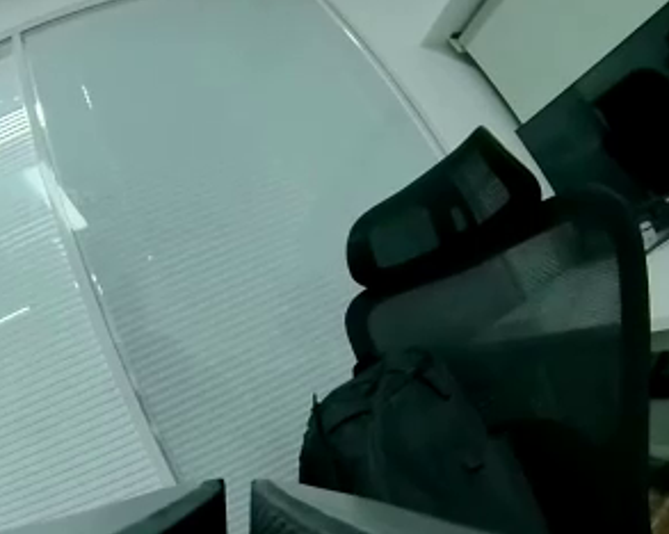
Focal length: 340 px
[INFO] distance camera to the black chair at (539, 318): 50.4 centimetres
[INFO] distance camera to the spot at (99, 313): 70.7 centimetres
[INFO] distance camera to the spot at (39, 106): 79.6 centimetres
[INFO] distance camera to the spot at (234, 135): 99.1 centimetres
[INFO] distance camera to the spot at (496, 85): 140.0 centimetres
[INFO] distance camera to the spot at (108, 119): 86.6 centimetres
